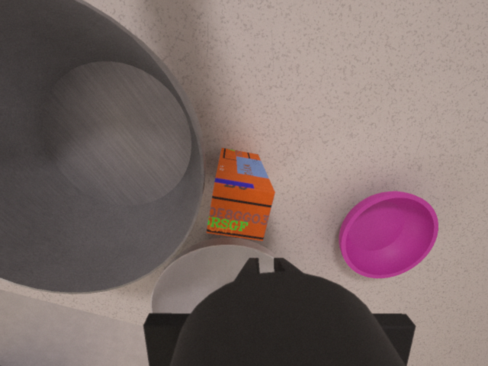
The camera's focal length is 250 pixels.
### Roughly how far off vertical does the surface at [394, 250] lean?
44°

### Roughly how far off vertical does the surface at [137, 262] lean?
6°

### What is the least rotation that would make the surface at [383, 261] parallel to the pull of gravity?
34°

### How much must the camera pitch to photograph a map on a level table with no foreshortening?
20°

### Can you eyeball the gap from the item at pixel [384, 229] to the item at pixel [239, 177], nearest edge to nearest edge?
9.7 centimeters

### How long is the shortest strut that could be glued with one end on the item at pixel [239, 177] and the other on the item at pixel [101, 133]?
0.6 centimeters

